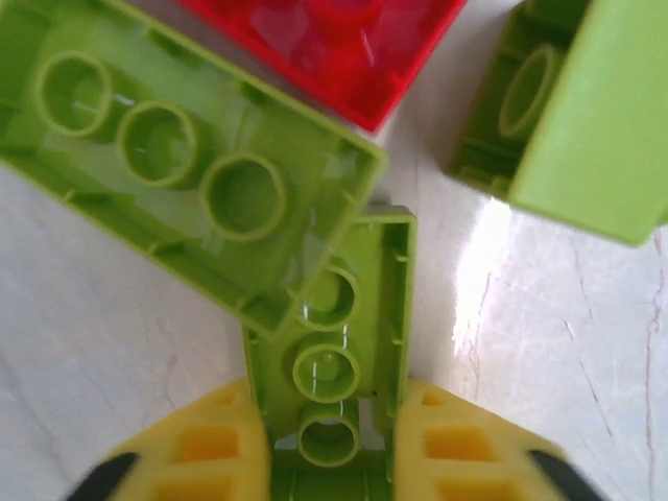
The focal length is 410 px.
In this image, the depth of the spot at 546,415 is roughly 9 cm.
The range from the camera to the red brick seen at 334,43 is 6 cm.
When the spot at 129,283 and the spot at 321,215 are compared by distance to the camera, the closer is the spot at 321,215.
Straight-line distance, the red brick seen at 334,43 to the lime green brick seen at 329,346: 5 cm.
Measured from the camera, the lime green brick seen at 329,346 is 8 cm away.
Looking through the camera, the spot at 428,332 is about 9 cm away.
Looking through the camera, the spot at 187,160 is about 6 cm away.
